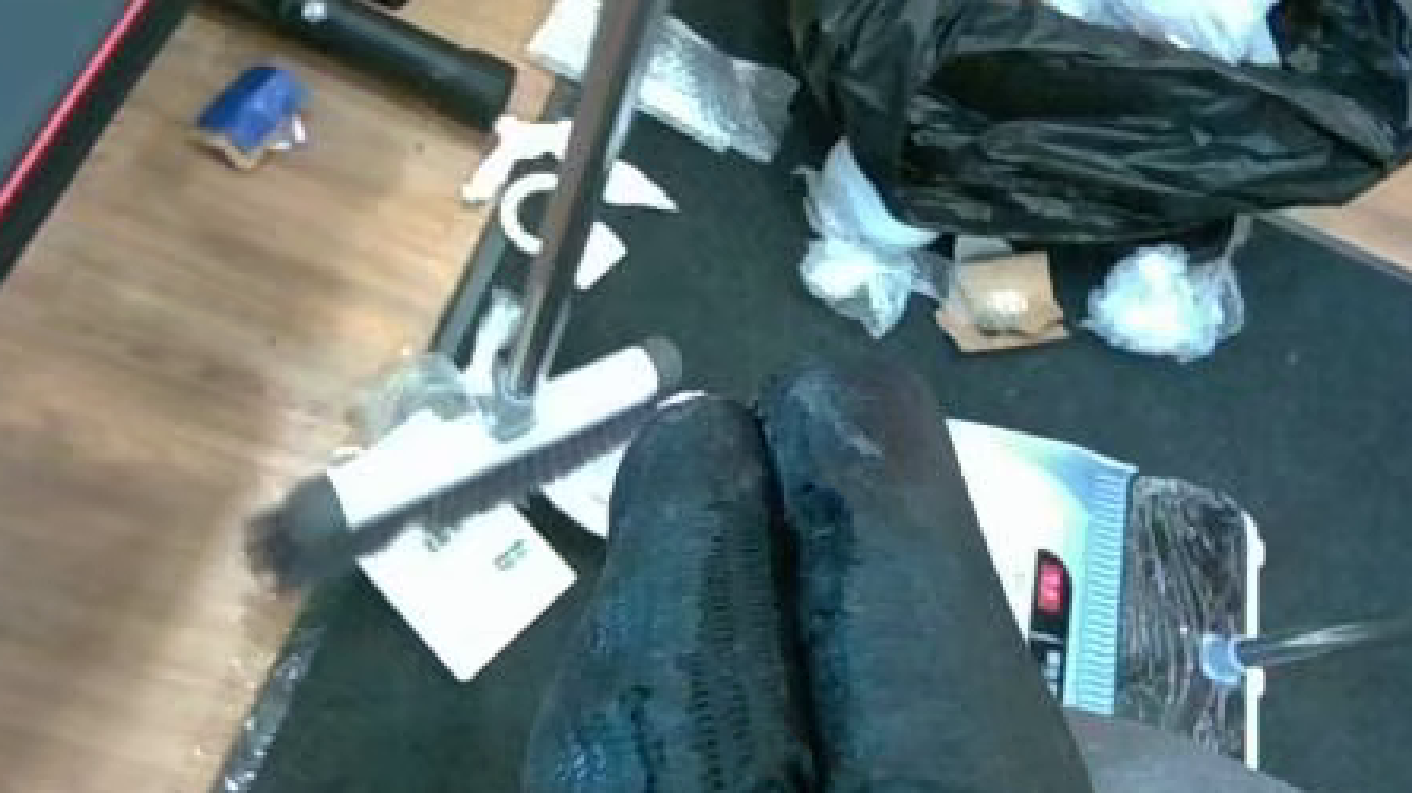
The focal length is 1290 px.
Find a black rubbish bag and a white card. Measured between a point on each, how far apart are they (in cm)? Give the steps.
Black rubbish bag: pixel (1010, 118), depth: about 89.6 cm
White card: pixel (468, 585), depth: about 77.2 cm
Difference in the image plane: about 45.9 cm
Depth difference = 89.6 - 77.2 = 12.4 cm
Distance = sqrt(difference in the image plane^2 + depth difference^2) = sqrt(45.9^2 + 12.4^2) = 47.5 cm
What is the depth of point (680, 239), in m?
0.907
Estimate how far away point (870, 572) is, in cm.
6.9
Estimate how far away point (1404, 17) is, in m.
0.901
